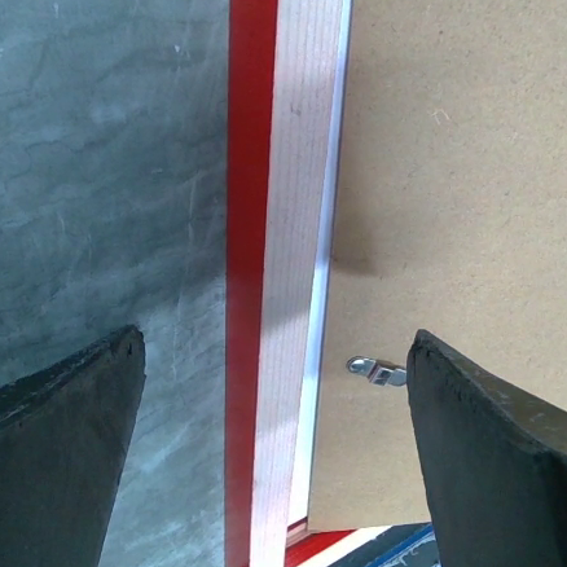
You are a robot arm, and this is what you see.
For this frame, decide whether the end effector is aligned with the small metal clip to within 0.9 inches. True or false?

False.

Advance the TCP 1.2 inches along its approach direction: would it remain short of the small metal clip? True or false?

False.

